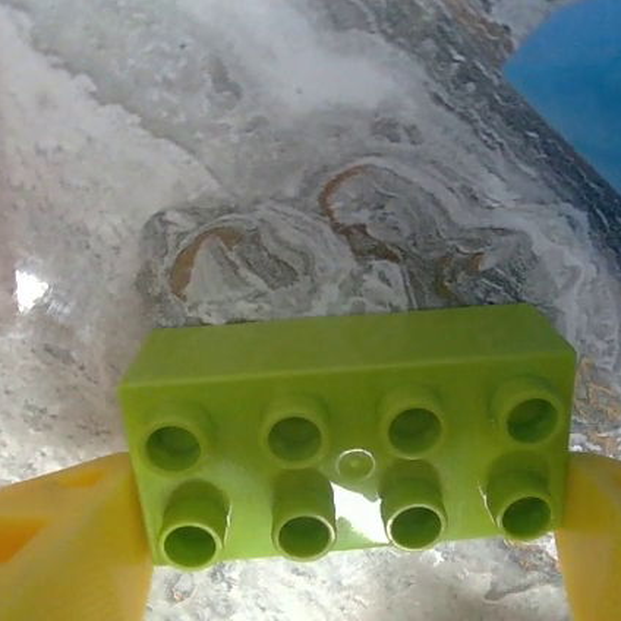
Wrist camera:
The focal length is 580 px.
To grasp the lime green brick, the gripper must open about 0.036 m.
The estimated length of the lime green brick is 0.062 m.
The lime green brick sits 0.082 m from the camera.
